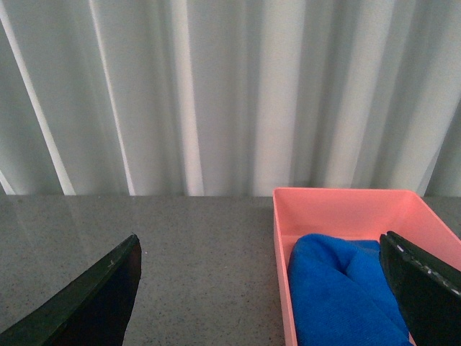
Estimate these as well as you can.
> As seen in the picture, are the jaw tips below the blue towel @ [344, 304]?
No.
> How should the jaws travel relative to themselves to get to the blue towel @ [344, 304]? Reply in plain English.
135 mm to the right, 249 mm down and 154 mm forward.
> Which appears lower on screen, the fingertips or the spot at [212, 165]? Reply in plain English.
In the shot, the fingertips appear lower than the spot at [212, 165].
